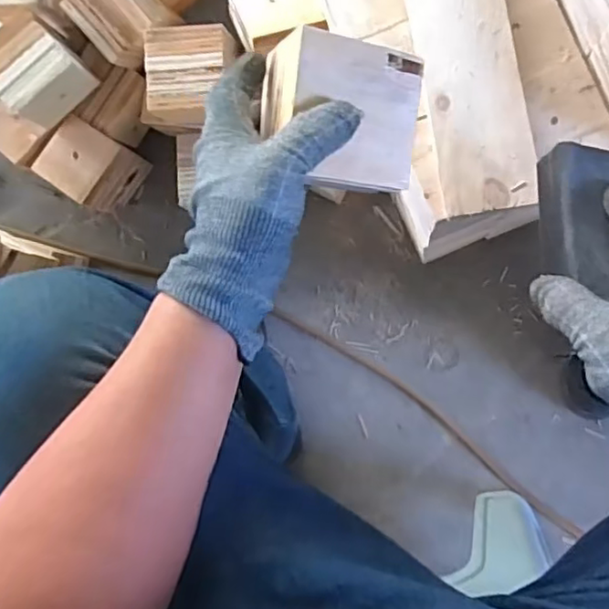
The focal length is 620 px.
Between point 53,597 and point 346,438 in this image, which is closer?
point 53,597

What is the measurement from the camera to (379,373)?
2.705ft

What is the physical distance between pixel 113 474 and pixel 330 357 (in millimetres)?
527

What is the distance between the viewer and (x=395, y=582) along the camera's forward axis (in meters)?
0.382

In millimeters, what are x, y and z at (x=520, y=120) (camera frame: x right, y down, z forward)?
(185, -158, 503)

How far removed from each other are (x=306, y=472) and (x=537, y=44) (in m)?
0.583

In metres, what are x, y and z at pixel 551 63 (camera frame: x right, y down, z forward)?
(0.223, -0.218, 0.523)

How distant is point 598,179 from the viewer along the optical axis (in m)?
0.390

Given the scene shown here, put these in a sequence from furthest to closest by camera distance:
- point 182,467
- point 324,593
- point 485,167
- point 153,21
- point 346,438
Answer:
point 346,438 → point 153,21 → point 485,167 → point 324,593 → point 182,467

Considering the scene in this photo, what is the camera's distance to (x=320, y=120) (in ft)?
1.181

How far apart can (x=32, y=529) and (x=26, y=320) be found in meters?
0.118

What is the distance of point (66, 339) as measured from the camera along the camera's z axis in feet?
1.241

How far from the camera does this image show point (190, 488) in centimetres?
35.2

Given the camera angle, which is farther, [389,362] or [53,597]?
[389,362]

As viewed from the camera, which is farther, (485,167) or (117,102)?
(117,102)

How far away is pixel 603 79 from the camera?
500 mm

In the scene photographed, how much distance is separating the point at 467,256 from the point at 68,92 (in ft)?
1.772

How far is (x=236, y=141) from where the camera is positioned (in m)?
0.376

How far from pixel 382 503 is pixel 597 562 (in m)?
0.426

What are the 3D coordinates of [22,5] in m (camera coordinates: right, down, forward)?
(-0.335, -0.362, 0.763)

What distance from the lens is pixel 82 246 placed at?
2.998ft

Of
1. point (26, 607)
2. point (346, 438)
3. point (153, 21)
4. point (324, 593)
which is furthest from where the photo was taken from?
point (346, 438)

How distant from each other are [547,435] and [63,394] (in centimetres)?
62.5
